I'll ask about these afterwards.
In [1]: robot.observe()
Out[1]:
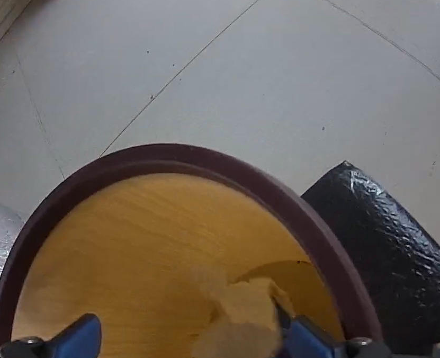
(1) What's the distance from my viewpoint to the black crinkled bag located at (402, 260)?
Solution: That's 371 millimetres.
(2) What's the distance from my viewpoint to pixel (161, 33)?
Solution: 1051 millimetres or so.
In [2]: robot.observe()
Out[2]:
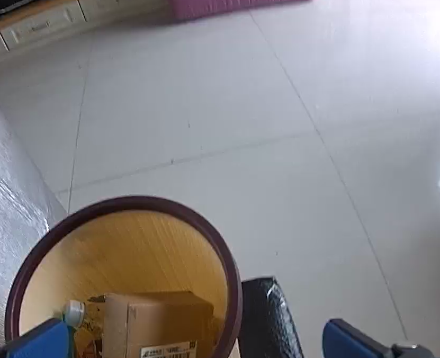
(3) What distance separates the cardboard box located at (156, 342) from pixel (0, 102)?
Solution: That's roughly 1704 millimetres.
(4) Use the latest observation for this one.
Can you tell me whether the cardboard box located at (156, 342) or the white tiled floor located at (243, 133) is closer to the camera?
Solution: the cardboard box
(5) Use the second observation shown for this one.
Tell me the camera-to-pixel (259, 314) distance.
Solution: Roughly 603 millimetres from the viewpoint.
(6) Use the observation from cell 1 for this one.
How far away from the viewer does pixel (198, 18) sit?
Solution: Approximately 1001 millimetres.
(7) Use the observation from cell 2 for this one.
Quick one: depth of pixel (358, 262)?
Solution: Around 911 millimetres.
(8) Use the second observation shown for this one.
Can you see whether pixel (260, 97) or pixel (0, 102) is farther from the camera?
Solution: Pixel (0, 102), I'd say.
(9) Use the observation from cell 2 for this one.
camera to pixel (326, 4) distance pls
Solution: Somewhere near 1816 millimetres.
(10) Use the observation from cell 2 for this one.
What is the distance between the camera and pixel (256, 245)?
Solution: Roughly 981 millimetres.
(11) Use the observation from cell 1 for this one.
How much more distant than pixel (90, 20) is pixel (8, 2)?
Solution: Roughly 281 millimetres farther from the camera.
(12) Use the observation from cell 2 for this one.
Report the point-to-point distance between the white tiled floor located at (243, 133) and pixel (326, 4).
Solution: Roughly 1043 millimetres.
